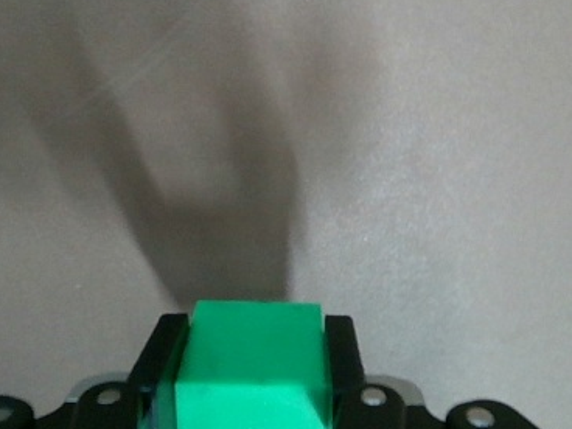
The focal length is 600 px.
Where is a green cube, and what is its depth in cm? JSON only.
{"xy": [252, 386], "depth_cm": 12.5}
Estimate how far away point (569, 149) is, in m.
0.179
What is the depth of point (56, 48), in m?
0.162
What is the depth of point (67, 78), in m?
0.165
